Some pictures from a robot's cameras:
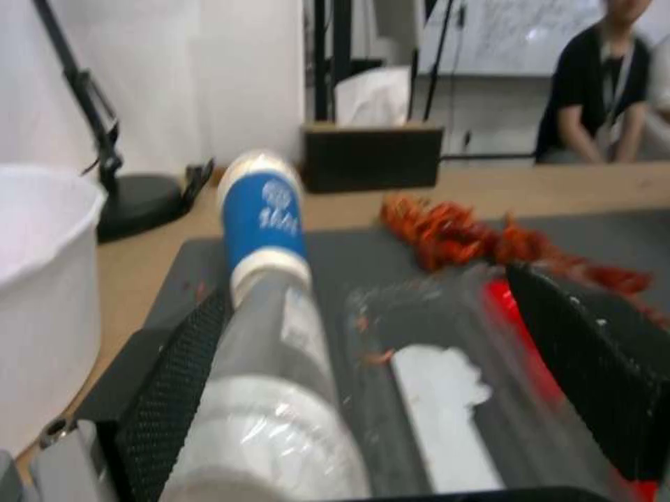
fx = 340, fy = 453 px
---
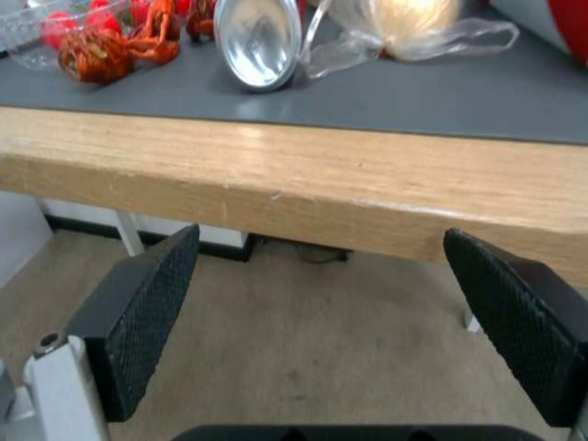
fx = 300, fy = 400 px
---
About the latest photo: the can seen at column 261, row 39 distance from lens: 202 millimeters
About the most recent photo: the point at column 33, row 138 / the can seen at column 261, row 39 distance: 157 millimeters
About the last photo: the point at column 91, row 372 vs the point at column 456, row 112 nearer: The point at column 91, row 372
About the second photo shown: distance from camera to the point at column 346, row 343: 1014 millimeters
